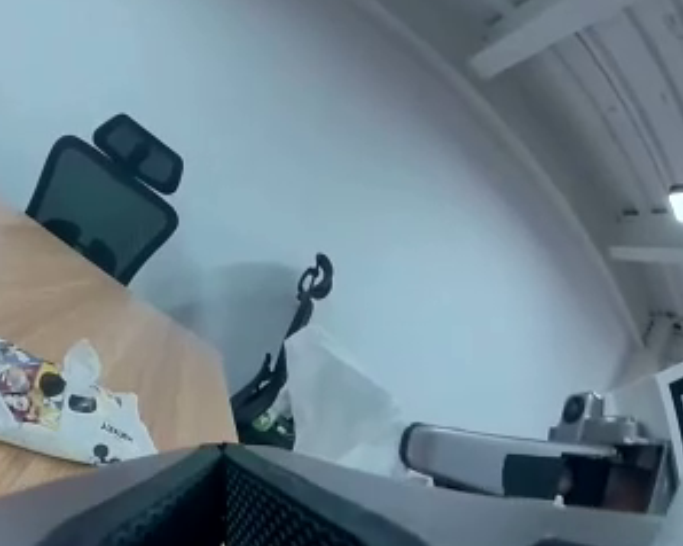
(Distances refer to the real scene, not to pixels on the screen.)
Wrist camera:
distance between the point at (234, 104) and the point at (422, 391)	1.95 meters
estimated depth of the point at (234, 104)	1.59 meters
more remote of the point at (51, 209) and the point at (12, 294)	the point at (51, 209)
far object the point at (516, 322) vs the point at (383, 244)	the point at (516, 322)
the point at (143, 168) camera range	1.08 meters
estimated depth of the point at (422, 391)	2.16 meters
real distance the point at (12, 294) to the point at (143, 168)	0.92 meters
